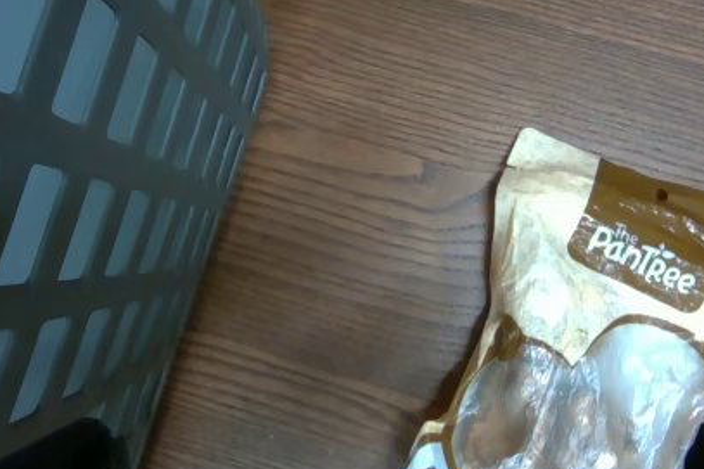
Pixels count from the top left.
Operator: If a perception system reported the tan pouch near (618, 372)'s side relative to the gripper in the camera view with left and right swapped by a bug, which side would it report, right or left?
Robot: left
Operator: Is the horizontal gap from the tan pouch near (618, 372) to the right edge bigger than half the image width?
Robot: no
